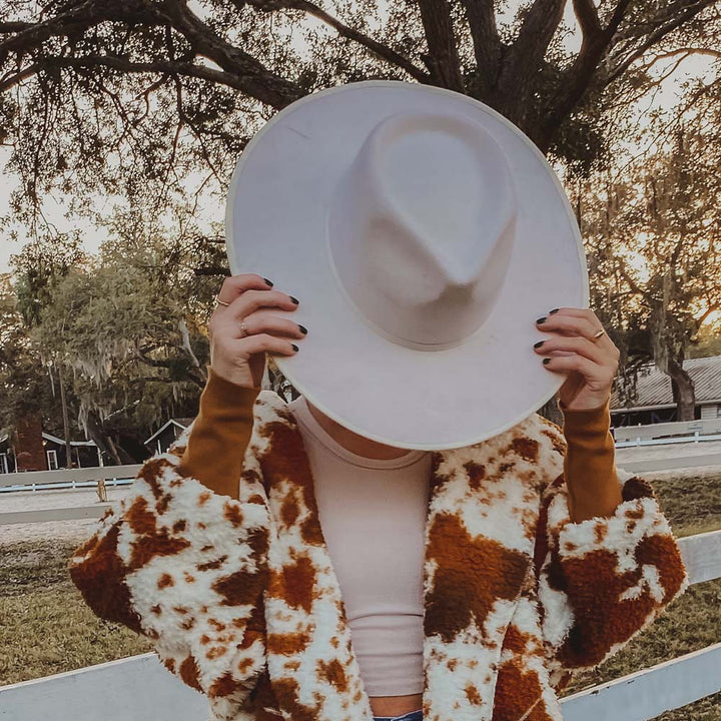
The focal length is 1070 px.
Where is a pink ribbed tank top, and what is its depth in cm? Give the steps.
Location: (376, 552)
Edge pixels: (303, 399), (406, 693)
Span in pixels = sqrt((406 - 303)**2 + (693 - 399)**2) = 312 px
True span ~ 34.5 cm
Distance = focal length * true span / span in pixels = 1070 * 34.5 / 312 = 118.3 cm
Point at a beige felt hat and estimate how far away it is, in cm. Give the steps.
Location: (409, 258)
Edge pixels: (315, 93), (508, 427)
Span in pixels = sqrt((508 - 315)**2 + (427 - 93)**2) = 386 px
True span ~ 40.3 cm
Distance = focal length * true span / span in pixels = 1070 * 40.3 / 386 = 111.7 cm
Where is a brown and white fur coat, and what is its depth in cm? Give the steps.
Location: (290, 601)
Edge pixels: (70, 571), (686, 581)
Span in pixels = sqrt((686 - 70)**2 + (581 - 571)**2) = 616 px
True span ~ 66.0 cm
Distance = focal length * true span / span in pixels = 1070 * 66.0 / 616 = 114.6 cm
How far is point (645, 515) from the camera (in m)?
1.169
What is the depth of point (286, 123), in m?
1.166
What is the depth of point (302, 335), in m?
1.099
